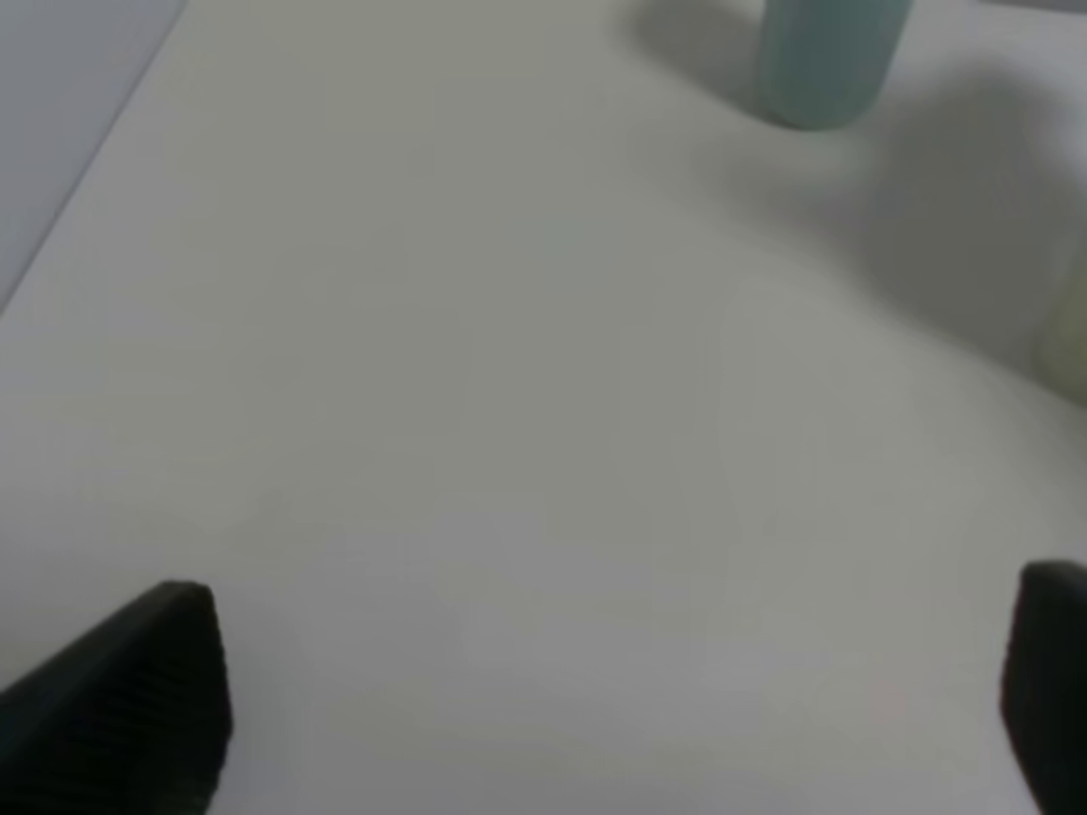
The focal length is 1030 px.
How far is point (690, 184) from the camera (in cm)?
45.2
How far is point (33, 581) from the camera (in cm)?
32.6
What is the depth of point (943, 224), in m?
0.43
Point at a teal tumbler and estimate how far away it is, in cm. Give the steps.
Location: (824, 50)
Edge pixels: (758, 64), (889, 64)
Span in the image = 889 - 758 = 131 px
Real span: about 5.5 cm
Depth = focal length * real span / span in the image = 1030 * 5.5 / 131 = 43.2 cm
